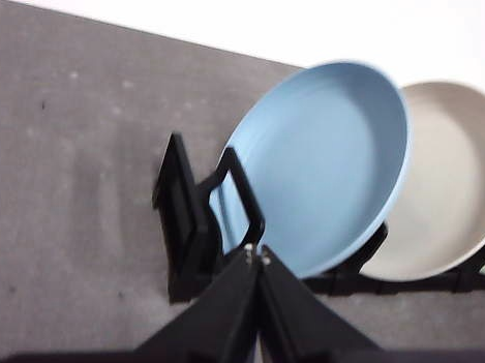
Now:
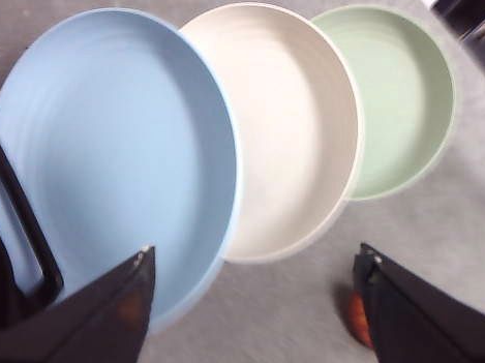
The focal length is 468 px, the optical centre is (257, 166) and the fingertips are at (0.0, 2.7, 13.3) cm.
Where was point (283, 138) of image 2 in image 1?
[450, 186]
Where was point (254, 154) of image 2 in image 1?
[421, 198]
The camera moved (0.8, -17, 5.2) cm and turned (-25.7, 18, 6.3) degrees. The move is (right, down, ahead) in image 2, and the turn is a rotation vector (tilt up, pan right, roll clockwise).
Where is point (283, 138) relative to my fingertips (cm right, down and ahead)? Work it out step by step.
Match in image 1: (450, 186)
Lens distortion: small
With the camera's turn undone = (450, 186) rotated by (25.7, -18, -6.3) degrees = (290, -44)
Disparity in y = -44 - 138 = -182 px
Pixels from centre = -44 - 166 = -210 px
Depth = (focal length * move down - pixels from centre * move ahead) / disparity = (468 * (-17) - (-210) * 5.2) / (-182) = (-7956 - (-1092)) / (-182) = -6864 / (-182) = 37.7 cm
Right of the camera = (x - centre x) * depth / focal length = (283 - 257) * 37.7 / 468 = 2.1 cm
Down from the camera = (y - centre y) * depth / focal length = (138 - 166) * 37.7 / 468 = -2.3 cm
From the fingertips = (right, down, depth) - fingertips = (2.1, -2.3, 37.7) - (0.0, 2.7, 13.3) = (2.1, -5.0, 24.4) cm
Between the fingers? no
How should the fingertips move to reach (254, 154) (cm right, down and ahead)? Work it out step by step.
Match in image 1: (421, 198)
Lens distortion: small
With the camera's turn undone = (421, 198) rotated by (25.7, -18, -6.3) degrees = (263, -29)
Disparity in y = -29 - 154 = -183 px
Pixels from centre = -29 - 166 = -195 px
Depth = (focal length * move down - pixels from centre * move ahead) / disparity = (468 * (-17) - (-195) * 5.2) / (-183) = (-7956 - (-1014)) / (-183) = -6942 / (-183) = 37.9 cm
Right of the camera = (x - centre x) * depth / focal length = (254 - 257) * 37.9 / 468 = -0.2 cm
Down from the camera = (y - centre y) * depth / focal length = (154 - 166) * 37.9 / 468 = -1.0 cm
From the fingertips = (right, down, depth) - fingertips = (-0.2, -1.0, 37.9) - (0.0, 2.7, 13.3) = (-0.2, -3.7, 24.6) cm
Between the fingers? no
